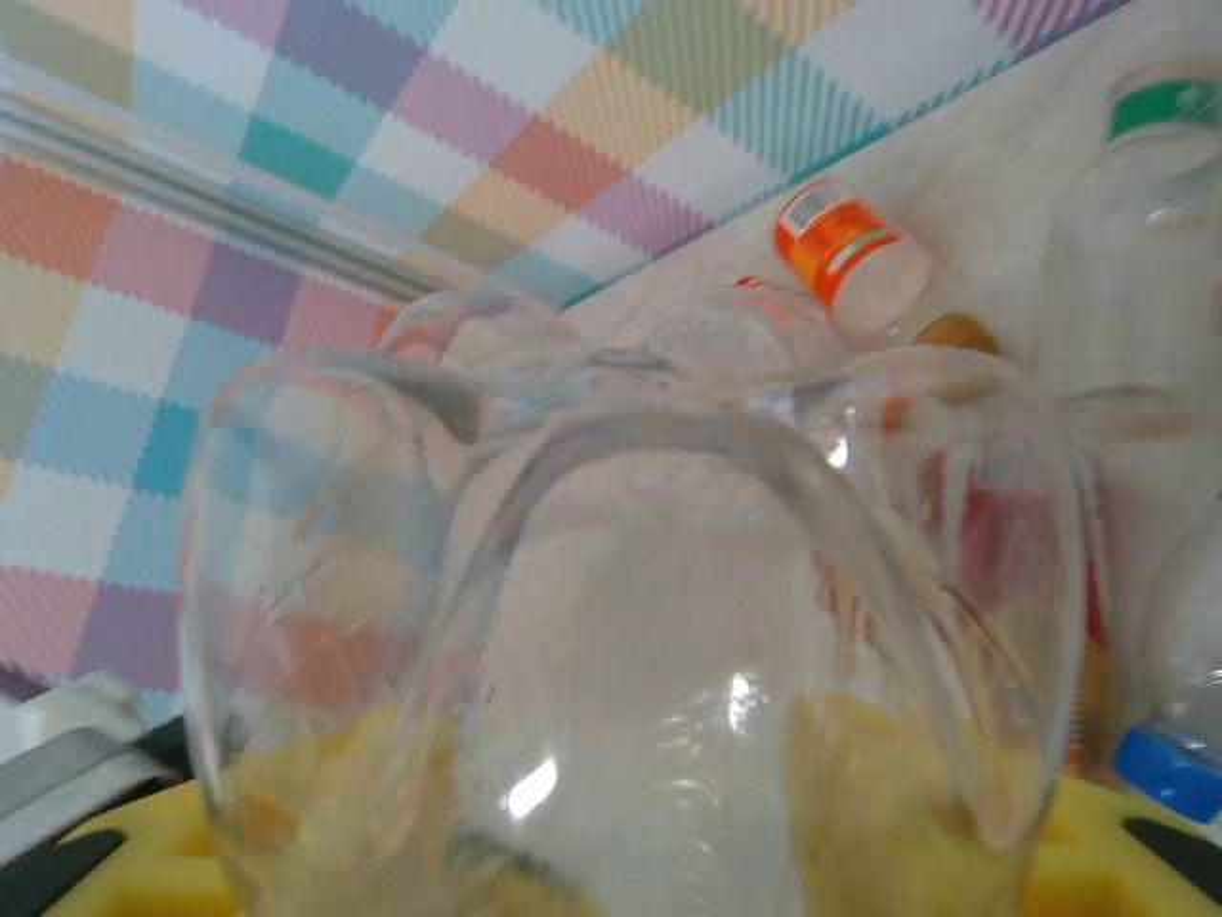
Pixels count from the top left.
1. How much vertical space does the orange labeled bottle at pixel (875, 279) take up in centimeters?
6.3 cm.
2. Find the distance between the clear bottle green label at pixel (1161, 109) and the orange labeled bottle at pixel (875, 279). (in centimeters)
13.4 cm.
